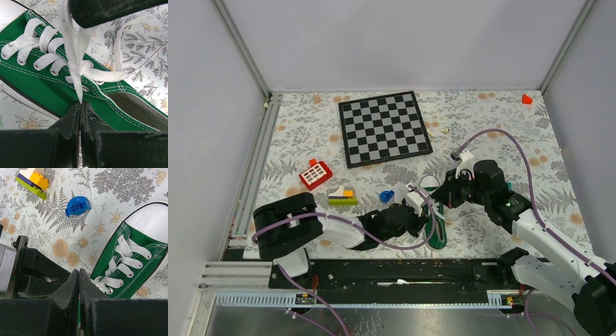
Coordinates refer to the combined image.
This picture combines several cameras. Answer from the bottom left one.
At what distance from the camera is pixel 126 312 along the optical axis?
0.032 metres

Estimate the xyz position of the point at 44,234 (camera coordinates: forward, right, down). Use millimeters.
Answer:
(354, -93, -41)

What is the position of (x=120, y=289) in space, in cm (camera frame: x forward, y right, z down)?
(20.2, 4.8, 5.0)

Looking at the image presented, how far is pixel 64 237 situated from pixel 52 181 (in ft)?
0.485

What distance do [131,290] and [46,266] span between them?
12.1 centimetres

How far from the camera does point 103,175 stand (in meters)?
0.301

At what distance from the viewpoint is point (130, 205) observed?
0.270m

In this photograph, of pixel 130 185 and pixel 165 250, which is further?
pixel 130 185

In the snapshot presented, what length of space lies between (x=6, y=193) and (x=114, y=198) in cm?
33.7

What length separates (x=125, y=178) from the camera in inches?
11.01

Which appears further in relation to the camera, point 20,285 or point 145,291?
point 145,291

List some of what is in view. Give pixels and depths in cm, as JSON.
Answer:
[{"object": "shoe", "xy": [137, 255], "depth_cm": 20.1}]

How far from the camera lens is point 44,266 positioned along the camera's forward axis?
17.7 centimetres

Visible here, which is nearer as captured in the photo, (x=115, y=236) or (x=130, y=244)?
(x=130, y=244)

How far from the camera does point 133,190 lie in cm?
27.0

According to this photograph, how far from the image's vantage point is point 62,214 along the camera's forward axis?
1.102ft

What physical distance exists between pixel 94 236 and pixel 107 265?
80 mm

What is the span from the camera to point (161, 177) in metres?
0.252
